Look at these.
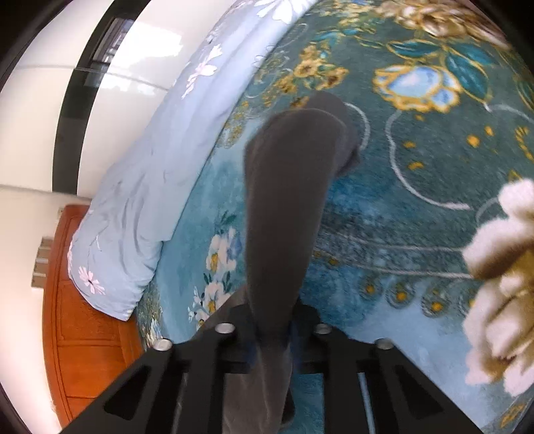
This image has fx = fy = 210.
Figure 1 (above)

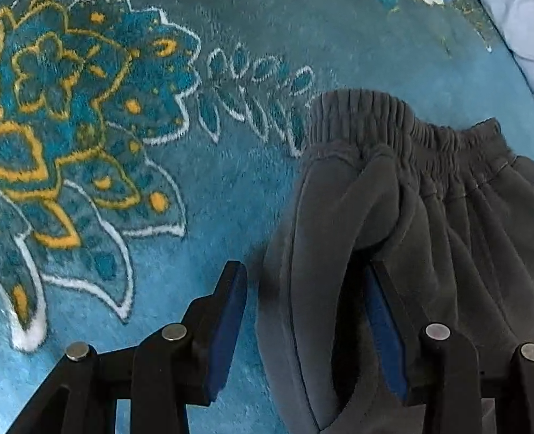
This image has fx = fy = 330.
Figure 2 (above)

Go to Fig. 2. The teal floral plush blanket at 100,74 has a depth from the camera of 11.3 centimeters.
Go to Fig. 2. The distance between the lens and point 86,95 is 10.8 centimeters.
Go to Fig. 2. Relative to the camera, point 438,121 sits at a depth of 21.3 centimeters.
